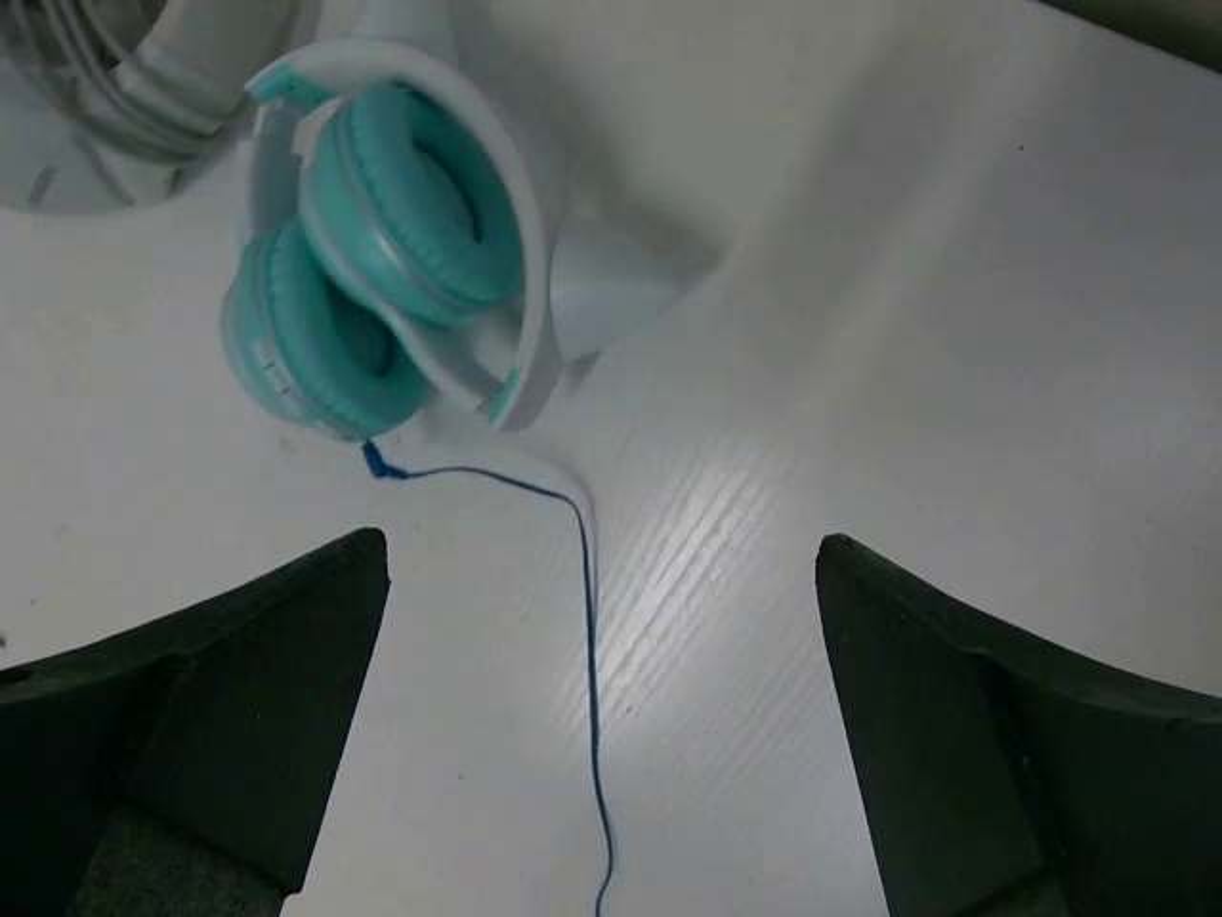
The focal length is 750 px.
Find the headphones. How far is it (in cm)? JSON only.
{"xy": [426, 220], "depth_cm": 24.4}
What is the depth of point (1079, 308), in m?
0.250
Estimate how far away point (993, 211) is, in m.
0.254
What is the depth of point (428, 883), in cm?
38.7
